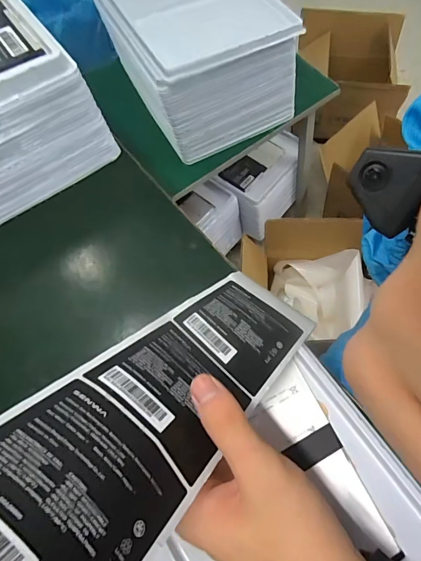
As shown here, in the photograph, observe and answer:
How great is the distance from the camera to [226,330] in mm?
281

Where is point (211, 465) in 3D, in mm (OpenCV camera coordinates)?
(5, 99, 204)

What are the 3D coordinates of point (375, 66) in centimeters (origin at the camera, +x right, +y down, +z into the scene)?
(58.1, -73.7, 114.7)

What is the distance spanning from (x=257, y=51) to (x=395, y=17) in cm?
83.6

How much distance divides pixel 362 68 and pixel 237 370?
1.308m

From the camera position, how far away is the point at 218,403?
7.96 inches

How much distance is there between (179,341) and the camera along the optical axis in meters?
0.258

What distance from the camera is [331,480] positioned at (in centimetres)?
25.8

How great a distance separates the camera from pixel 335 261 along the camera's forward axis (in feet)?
2.961

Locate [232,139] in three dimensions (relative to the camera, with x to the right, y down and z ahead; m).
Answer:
(0.055, -0.270, 0.691)

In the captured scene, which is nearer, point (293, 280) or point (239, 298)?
point (239, 298)

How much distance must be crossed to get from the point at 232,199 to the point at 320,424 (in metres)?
0.701

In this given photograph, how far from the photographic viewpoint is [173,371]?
9.15 inches

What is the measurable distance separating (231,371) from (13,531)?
150mm

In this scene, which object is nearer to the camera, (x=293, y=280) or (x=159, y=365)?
(x=159, y=365)

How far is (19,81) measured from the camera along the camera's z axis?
1.074ft

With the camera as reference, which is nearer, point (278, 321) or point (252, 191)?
point (278, 321)

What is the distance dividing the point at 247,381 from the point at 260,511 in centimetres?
9.4

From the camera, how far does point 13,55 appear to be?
1.131 feet

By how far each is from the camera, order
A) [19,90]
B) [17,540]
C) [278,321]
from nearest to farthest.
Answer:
[17,540], [278,321], [19,90]

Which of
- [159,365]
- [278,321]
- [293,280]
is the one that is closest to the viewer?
[159,365]

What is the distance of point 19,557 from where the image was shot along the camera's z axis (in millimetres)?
133

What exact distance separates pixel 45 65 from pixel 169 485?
0.331 metres
